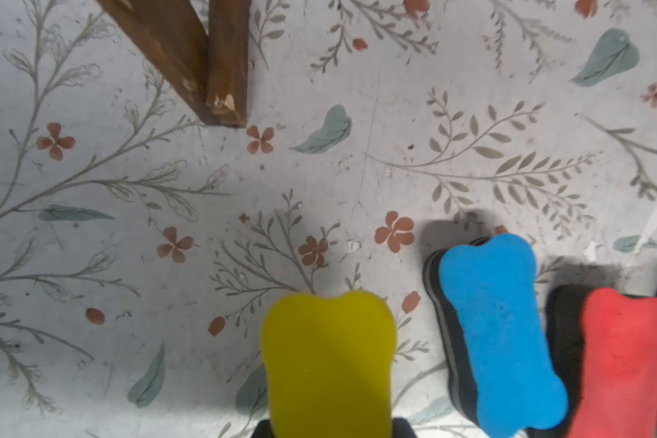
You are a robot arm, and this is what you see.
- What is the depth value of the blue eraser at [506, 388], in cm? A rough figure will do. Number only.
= 12
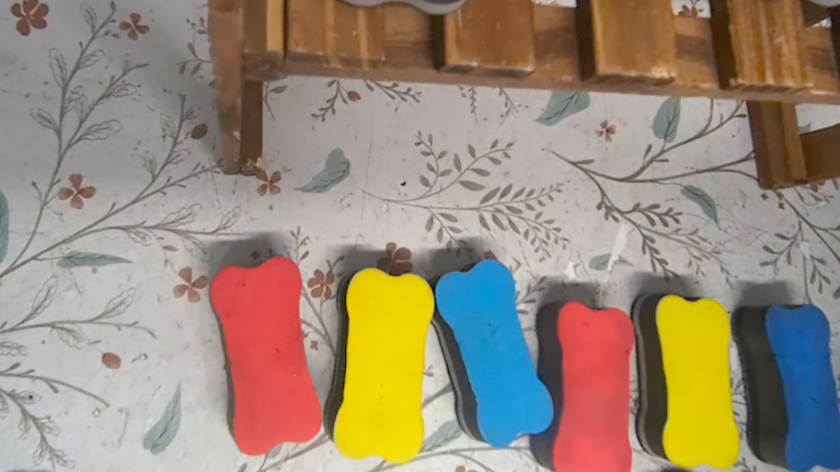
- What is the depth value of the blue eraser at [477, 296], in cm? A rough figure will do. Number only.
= 27
